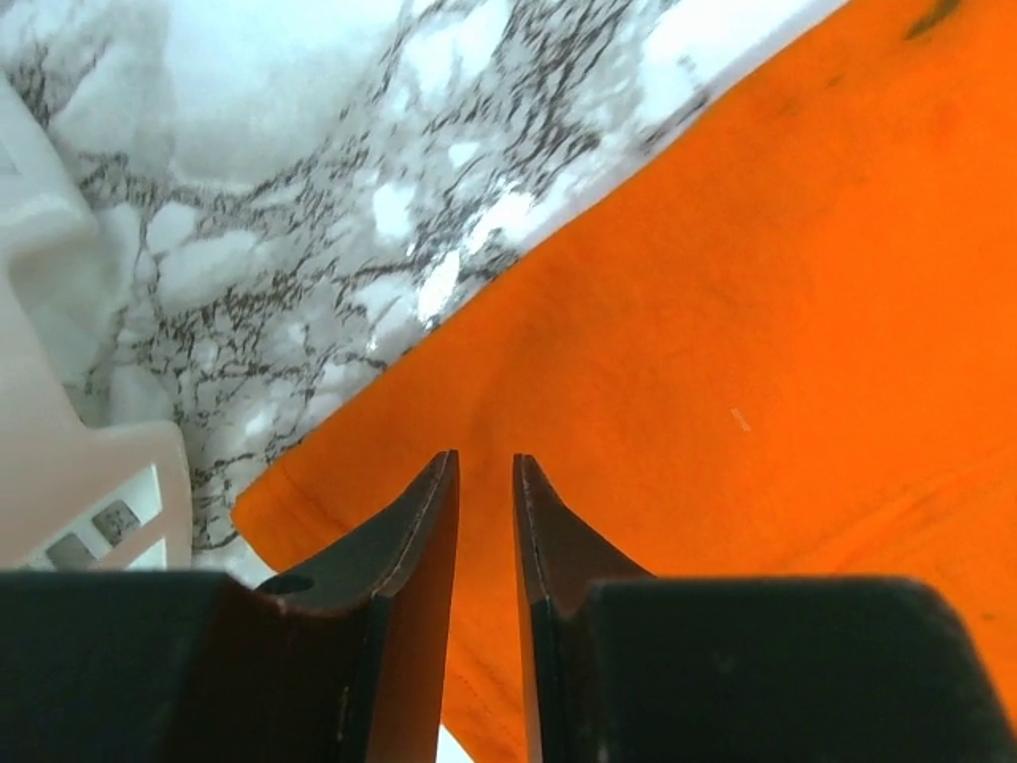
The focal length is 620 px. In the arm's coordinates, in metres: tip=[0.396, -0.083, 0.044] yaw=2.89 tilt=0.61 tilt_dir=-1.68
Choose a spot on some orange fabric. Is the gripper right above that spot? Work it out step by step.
Orange fabric: pixel (754, 364)
Where the gripper would land: (498, 432)
Error right in the picture ≈ 0.067 m
Error up in the picture ≈ 0.020 m
Picture right, in the arm's axes = (cos(yaw), sin(yaw)) = (cos(2.89), sin(2.89)) = (-0.969, 0.249)
Picture up, in the arm's axes = (-sin(yaw), cos(yaw)) = (-0.249, -0.969)
Move = error right × picture right + error up × picture up = 0.067 × (-0.969, 0.249) + 0.020 × (-0.249, -0.969) = (-0.070, -0.003) m
Goal = tip + move = (0.396, -0.083) + (-0.070, -0.003) = (0.326, -0.086) m
Distance to move = √((-0.070)² + (-0.003)²) = 0.070 m
Lined up (within 0.02 m)? 0.070 ≥ 0.02, so no
